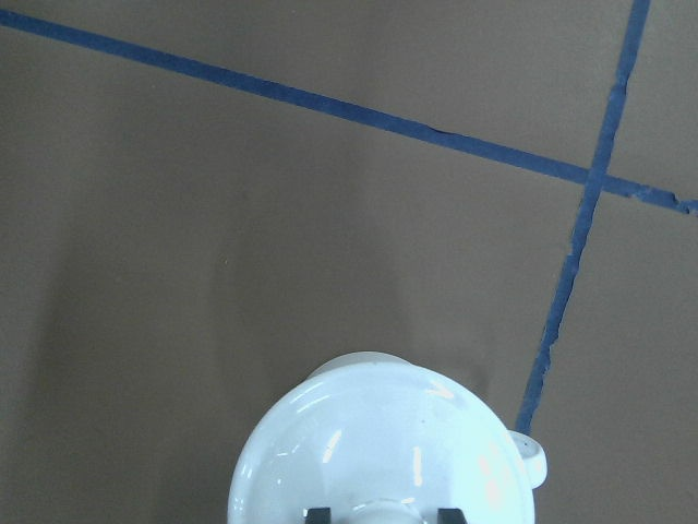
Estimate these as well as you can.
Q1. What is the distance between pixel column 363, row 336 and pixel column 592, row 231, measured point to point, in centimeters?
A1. 14.8

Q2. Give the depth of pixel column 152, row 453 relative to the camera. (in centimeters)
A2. 30.8

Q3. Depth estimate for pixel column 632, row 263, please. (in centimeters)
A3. 29.7

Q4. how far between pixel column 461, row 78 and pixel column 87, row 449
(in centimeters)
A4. 31.9

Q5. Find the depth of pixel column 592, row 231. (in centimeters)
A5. 29.8

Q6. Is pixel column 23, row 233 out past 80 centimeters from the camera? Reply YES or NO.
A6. NO.

